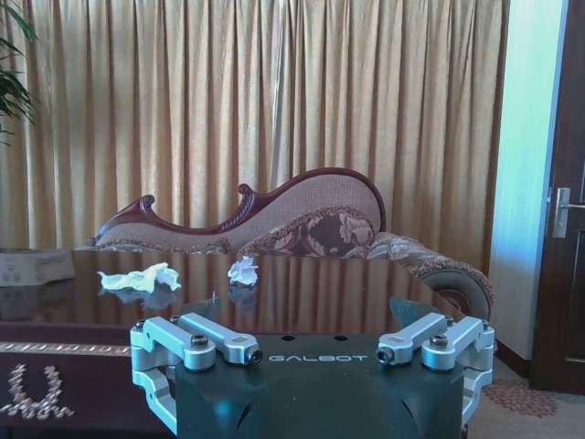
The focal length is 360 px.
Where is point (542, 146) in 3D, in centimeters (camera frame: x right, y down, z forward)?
(126.4, -37.3, 176.4)

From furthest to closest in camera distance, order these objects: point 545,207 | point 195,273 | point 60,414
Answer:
point 545,207 > point 195,273 > point 60,414

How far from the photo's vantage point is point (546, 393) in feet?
5.628

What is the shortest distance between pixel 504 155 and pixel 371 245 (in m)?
1.069

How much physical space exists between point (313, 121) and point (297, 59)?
434 mm

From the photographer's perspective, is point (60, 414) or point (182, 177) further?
point (182, 177)

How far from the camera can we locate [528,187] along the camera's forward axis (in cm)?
186.5

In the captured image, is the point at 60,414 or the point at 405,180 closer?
the point at 60,414

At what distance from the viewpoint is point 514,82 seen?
2037 millimetres

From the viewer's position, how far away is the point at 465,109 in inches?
99.42

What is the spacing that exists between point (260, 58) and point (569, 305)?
7.551ft

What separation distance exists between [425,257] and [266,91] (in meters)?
1.702

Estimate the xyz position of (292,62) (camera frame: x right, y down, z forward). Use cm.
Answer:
(2.9, -110.9, 248.1)

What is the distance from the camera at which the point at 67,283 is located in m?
0.612

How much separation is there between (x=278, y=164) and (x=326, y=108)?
20.80 inches

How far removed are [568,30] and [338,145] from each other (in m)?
1.352

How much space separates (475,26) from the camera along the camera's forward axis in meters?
2.479

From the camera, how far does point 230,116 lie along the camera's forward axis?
250.0cm

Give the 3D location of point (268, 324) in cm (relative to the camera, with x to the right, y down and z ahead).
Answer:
(-2.7, 13.7, 47.6)

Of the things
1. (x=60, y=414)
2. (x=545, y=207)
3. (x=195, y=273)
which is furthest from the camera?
(x=545, y=207)

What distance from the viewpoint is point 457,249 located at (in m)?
2.612

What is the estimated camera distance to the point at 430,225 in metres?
2.564

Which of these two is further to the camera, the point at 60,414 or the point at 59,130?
the point at 59,130
